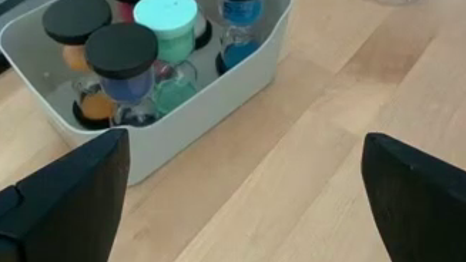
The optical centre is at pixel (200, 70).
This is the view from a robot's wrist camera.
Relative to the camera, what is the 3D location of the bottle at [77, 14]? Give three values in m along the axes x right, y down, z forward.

(-0.084, -0.038, 0.315)

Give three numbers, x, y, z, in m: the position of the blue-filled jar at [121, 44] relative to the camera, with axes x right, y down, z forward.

(-0.050, -0.016, 0.293)

